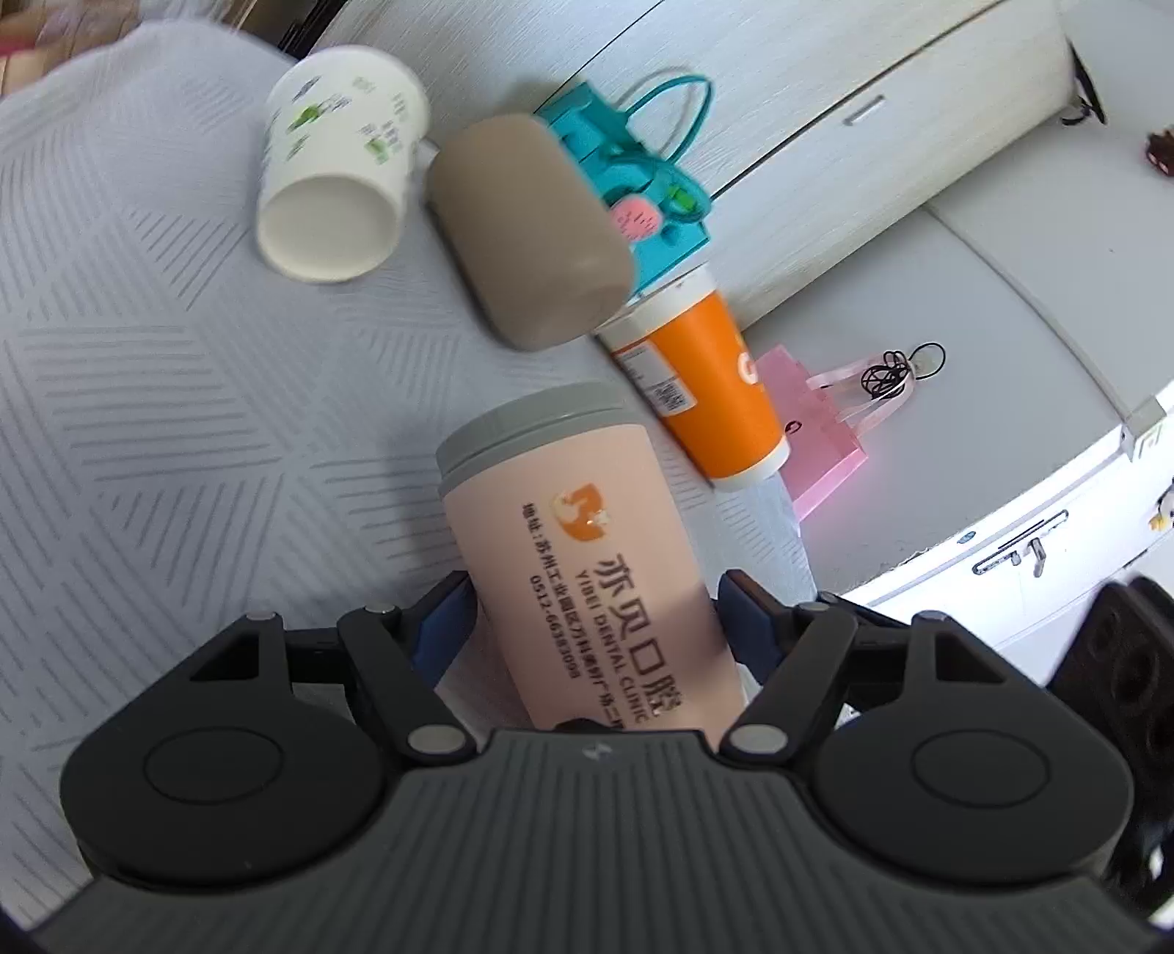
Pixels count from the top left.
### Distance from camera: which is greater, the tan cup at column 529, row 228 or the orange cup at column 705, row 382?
the orange cup

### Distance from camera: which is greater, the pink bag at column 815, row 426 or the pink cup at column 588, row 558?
the pink bag

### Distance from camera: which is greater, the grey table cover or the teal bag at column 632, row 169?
the teal bag

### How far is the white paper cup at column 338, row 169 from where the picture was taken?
roughly 138 mm

